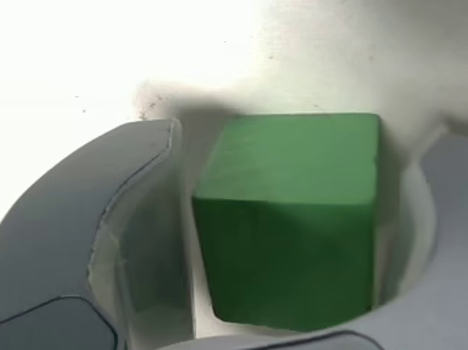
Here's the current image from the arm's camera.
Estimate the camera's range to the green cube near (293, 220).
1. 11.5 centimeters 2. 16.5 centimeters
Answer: 1
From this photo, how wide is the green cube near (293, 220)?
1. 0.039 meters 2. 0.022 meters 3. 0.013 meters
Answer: 1
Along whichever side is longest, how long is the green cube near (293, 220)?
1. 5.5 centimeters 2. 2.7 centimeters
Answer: 1
